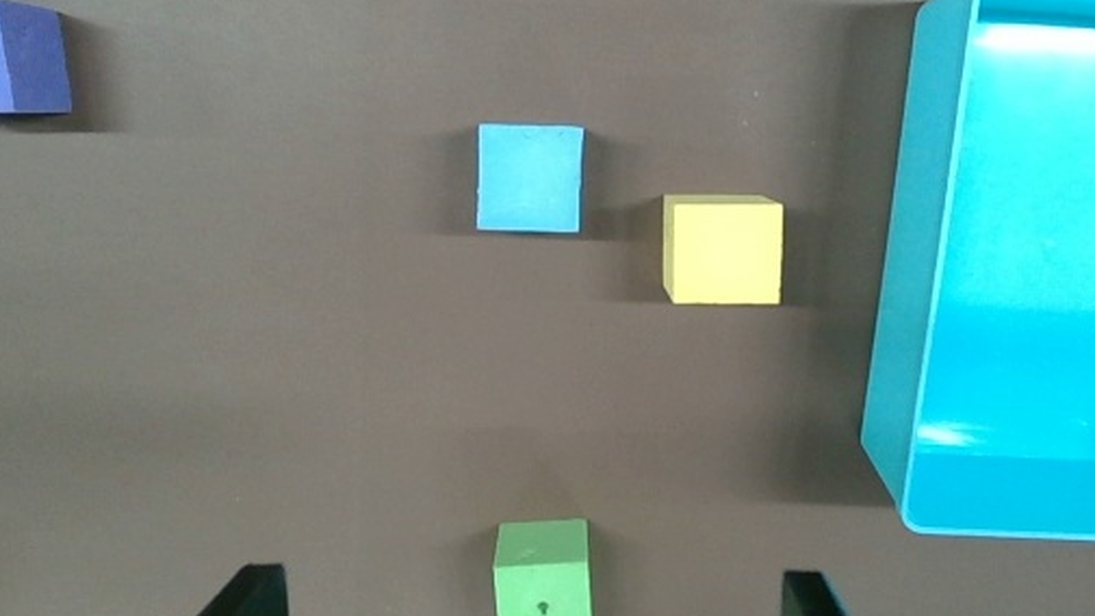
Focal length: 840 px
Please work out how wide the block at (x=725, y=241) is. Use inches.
2.7 inches

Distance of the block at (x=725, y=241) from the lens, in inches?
19.4 inches

